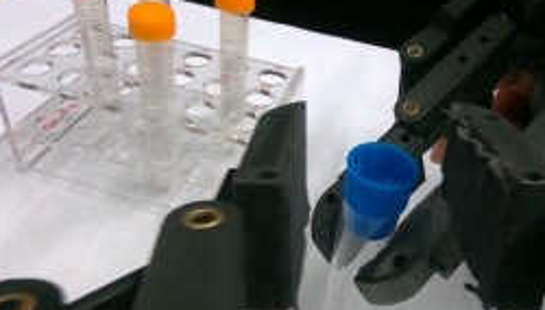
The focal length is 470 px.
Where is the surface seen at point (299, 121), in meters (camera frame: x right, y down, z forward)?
(0.006, -0.007, 0.096)

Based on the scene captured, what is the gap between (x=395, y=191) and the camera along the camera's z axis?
0.334 ft

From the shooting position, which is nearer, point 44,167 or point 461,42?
point 461,42

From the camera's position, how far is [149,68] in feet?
0.79

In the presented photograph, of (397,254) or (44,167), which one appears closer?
(397,254)

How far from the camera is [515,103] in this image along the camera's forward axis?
0.609 ft

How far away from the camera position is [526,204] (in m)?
0.07

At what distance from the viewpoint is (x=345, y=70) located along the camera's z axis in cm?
43.4

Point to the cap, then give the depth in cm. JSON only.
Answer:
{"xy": [373, 191], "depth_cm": 10.2}

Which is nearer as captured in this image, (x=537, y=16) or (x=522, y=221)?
(x=522, y=221)

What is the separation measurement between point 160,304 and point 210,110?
0.21 meters

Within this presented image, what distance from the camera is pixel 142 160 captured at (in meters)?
0.29

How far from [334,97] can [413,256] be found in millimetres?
296

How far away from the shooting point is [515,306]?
0.243 ft

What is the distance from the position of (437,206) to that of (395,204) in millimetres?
22

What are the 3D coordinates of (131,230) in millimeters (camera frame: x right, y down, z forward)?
(-78, 42, 282)

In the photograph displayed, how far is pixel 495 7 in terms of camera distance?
158mm

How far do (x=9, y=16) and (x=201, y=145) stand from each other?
0.981 feet
